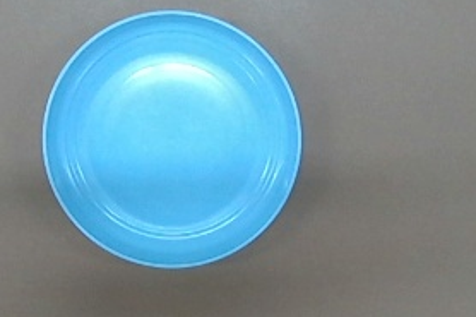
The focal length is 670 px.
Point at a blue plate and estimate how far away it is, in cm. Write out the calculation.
Location: (173, 122)
Edge pixels: (43, 138), (300, 138)
Size in the image = 300 - 43 = 257 px
Physical size ≈ 19.7 cm
Distance = focal length × physical size / size in the image = 670 × 19.7 / 257 = 51.4 cm
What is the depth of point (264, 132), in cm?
51.9
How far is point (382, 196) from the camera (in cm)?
53.7
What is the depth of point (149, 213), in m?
0.54
